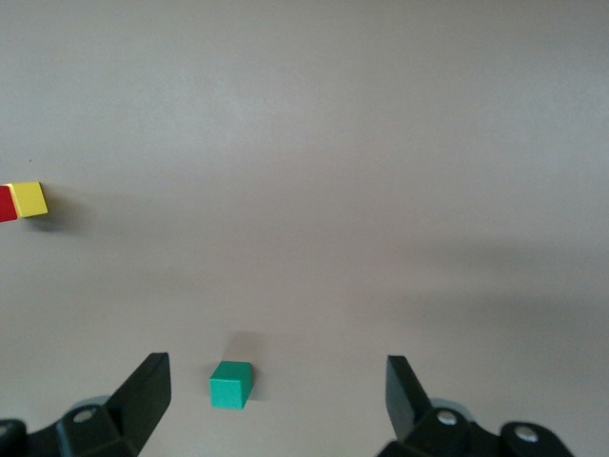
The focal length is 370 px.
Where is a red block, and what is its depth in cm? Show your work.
Pixel: (7, 204)
Endpoints: (8, 187), (8, 221)
Size in pixels = 221 − 187 = 34 px
True size ≈ 4.9 cm
Depth = focal length × true size ÷ size in pixels = 370 × 4.9 ÷ 34 = 53.3 cm
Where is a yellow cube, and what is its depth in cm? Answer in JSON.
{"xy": [29, 200], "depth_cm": 54.3}
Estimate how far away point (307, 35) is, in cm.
47.6
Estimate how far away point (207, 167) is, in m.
0.527
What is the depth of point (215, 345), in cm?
58.2
